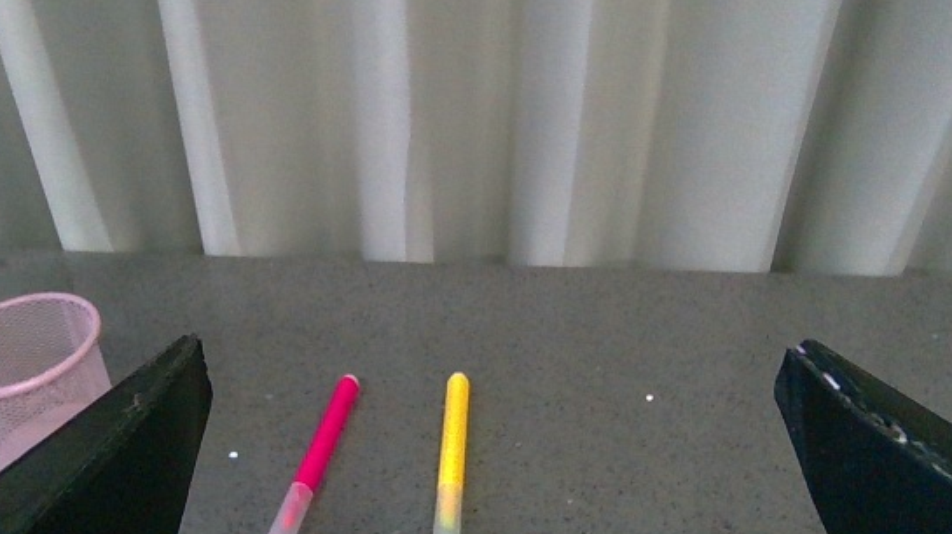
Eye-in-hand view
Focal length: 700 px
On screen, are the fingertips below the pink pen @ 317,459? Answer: No.
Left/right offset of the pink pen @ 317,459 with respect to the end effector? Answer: 3.0 inches left to line up with the pink pen @ 317,459.
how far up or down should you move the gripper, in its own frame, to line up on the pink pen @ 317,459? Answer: The up/down move of the end effector in its own frame that lines it up with the pink pen @ 317,459 is 11.4 inches down.
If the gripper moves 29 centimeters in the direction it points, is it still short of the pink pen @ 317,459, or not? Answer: No.
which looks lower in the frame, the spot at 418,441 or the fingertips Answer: In the frame, the spot at 418,441 appears lower than the fingertips.
